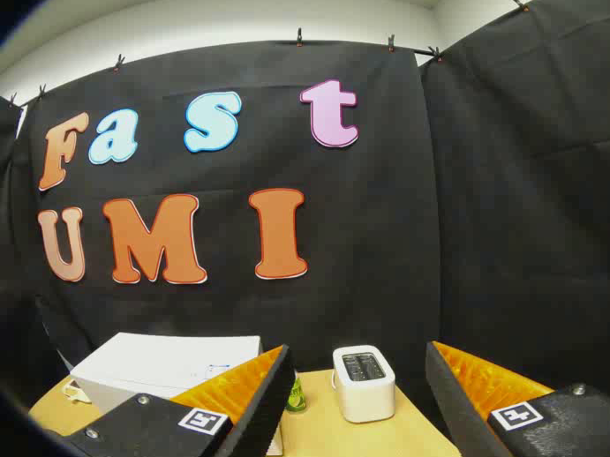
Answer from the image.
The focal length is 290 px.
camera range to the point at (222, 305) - 86cm
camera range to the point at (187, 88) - 81cm
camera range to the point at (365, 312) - 90cm
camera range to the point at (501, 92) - 63cm
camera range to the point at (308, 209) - 89cm
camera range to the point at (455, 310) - 90cm
